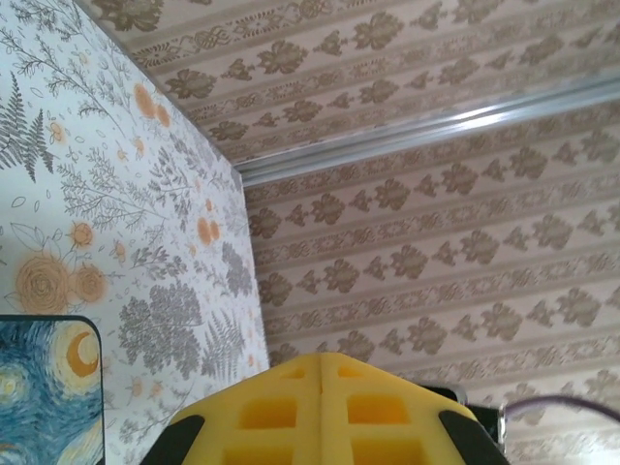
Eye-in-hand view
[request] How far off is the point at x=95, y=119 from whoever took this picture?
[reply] 0.340 meters
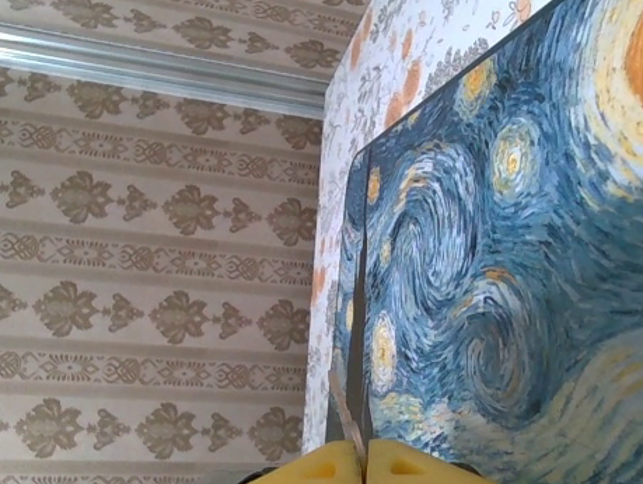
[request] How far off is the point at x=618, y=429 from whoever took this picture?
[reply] 0.071 meters
